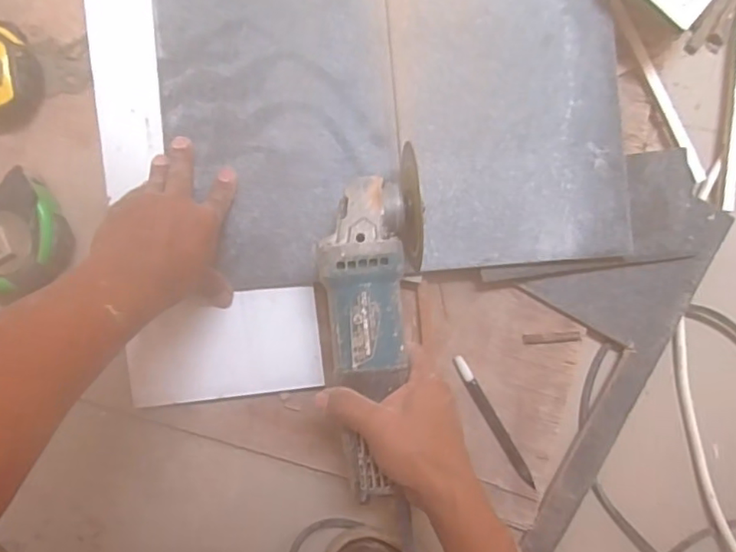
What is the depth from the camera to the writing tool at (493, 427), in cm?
52.9
